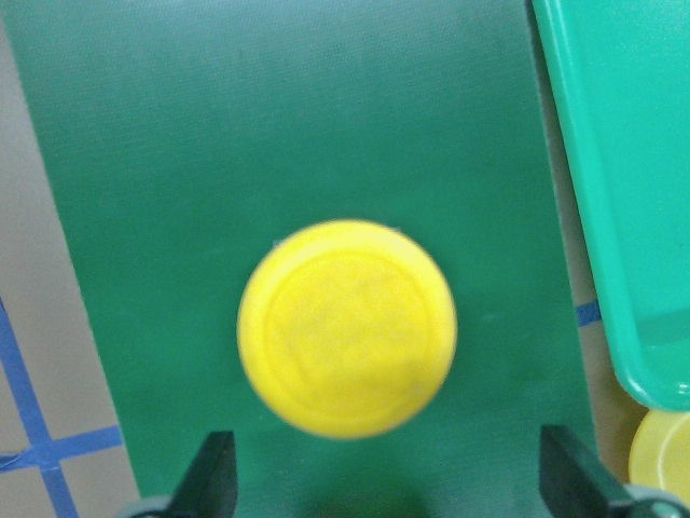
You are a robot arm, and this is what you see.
<question>In terms of the image's left and right, which way does the yellow-capped button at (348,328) go to reach the green tray at (617,54)?</question>
<answer>right</answer>
<question>So to get the green tray at (617,54) to the yellow-capped button, are we moving it closer to the camera or farther from the camera?</question>
<answer>closer</answer>
<question>The green tray at (617,54) remains still. In the picture, must the yellow-capped button travel down or up to get to it?</question>
<answer>up</answer>
